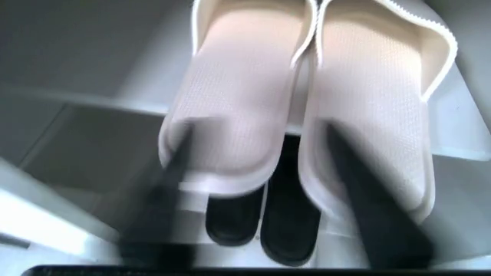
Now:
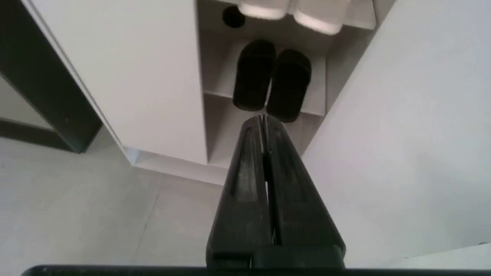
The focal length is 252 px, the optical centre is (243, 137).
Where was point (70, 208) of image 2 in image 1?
out of view
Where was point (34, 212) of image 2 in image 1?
out of view
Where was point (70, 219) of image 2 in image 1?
out of view
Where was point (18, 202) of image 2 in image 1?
out of view
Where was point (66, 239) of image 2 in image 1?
out of view
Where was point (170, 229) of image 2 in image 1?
out of view
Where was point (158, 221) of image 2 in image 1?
out of view
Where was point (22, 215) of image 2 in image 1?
out of view
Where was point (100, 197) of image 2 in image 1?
out of view
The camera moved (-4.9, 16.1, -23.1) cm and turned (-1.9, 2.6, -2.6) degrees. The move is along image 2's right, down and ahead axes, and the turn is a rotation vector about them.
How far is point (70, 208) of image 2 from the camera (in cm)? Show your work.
In image 1: out of view, so can't triangulate
Depth ≈ 84.9 cm
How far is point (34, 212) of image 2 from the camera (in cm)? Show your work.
In image 1: out of view, so can't triangulate
Depth ≈ 83.9 cm
